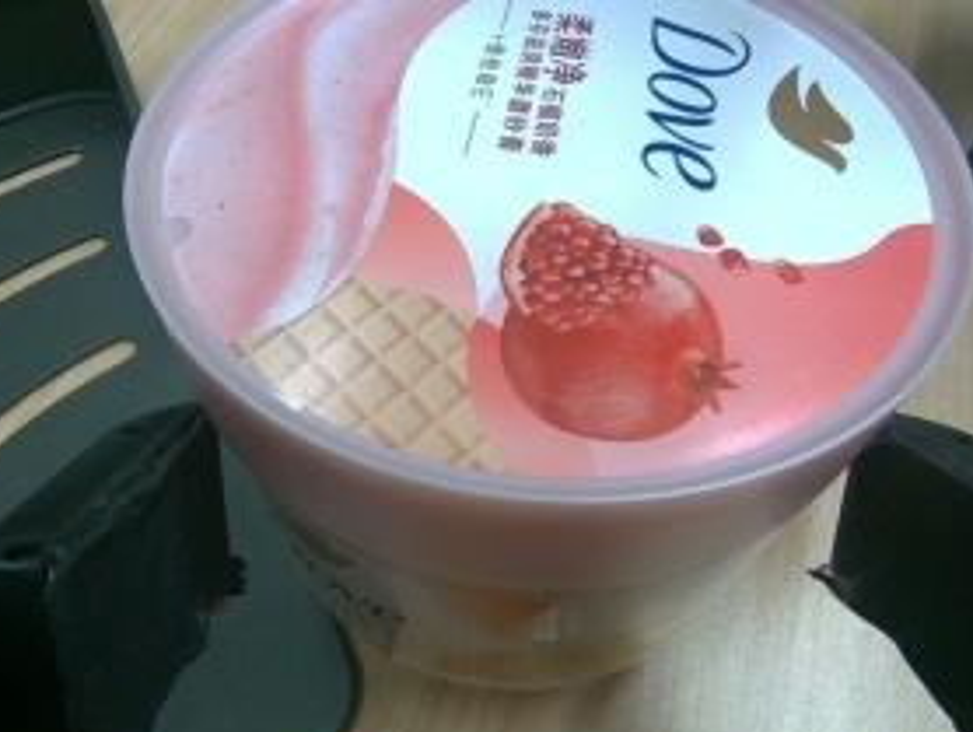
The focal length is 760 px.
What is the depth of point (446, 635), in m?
0.093
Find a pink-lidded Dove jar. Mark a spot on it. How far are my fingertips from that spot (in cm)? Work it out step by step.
Where the fingertips would meet: at (527, 471), depth ≈ 11.4 cm
Pink-lidded Dove jar: at (558, 239), depth ≈ 7.3 cm
Ahead = object depth - fingertip depth = 7.3 - 11.4 = -4.1 cm
Right of the fingertips ≈ 0.0 cm
Down from the fingertips ≈ -2.5 cm
Distance = √(ahead² + right² + down²) = √((-4.1)² + 0.0² + (-2.5)²) = 4.8 cm
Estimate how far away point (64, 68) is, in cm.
23.2
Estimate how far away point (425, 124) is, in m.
0.081
